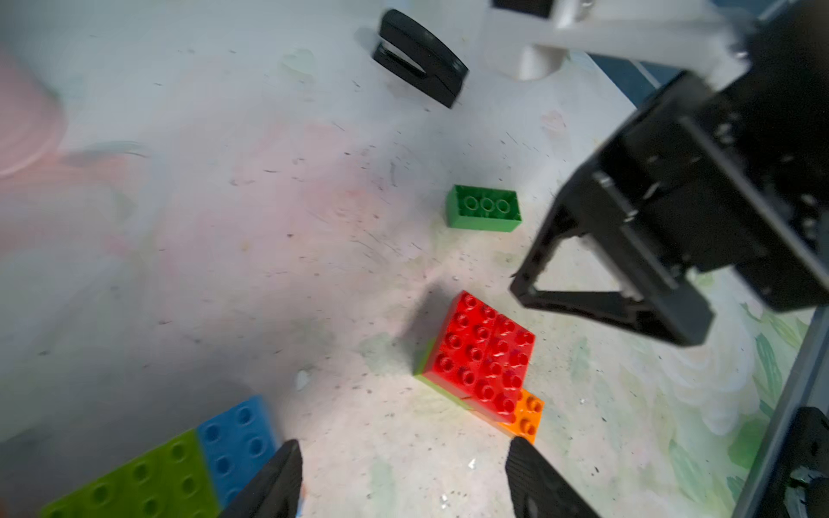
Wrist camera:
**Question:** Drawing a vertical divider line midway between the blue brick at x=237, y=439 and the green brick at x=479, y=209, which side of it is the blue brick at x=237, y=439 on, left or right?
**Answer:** Left.

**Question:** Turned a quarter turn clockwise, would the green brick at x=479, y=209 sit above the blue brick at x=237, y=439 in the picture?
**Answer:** No.

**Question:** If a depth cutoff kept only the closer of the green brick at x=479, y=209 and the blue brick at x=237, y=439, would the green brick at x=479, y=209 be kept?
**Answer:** No.

